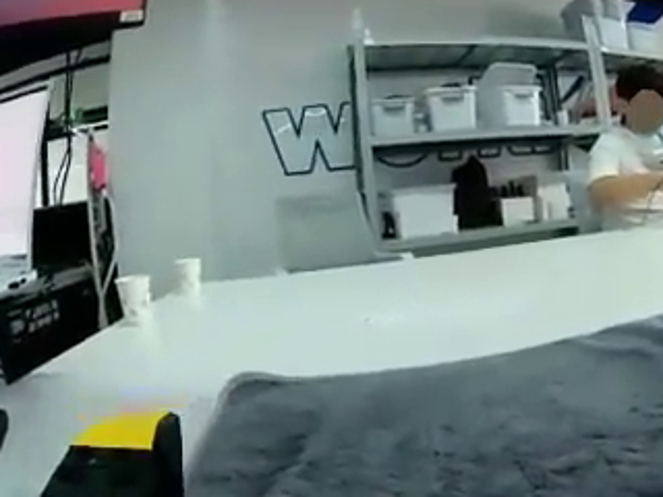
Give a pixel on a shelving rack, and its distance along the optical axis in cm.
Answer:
(479, 133), 223.5 cm

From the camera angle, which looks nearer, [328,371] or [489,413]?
[489,413]

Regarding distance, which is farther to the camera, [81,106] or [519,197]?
[81,106]

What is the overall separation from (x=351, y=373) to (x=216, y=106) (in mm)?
2685

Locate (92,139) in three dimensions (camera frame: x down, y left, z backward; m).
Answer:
(-0.651, 1.575, -2.465)

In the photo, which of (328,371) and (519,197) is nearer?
(328,371)

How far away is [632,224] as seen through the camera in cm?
126.2

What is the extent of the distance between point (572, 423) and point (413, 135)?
7.211 ft

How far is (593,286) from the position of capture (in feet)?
1.899

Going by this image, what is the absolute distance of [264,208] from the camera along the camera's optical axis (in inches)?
113.20

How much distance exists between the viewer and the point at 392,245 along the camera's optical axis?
7.581ft

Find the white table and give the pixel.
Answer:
(376, 309)

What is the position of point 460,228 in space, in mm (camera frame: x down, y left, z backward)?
(-114, -758, -2498)

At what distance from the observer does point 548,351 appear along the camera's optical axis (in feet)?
1.247

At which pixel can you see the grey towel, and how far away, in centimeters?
(562, 475), 19.4 centimeters

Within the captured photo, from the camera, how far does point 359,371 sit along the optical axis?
0.422 meters

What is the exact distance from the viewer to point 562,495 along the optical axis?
178 millimetres

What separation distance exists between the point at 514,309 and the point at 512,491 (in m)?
0.391

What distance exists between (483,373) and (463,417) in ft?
0.267

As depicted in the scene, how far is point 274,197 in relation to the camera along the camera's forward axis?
2.879 m
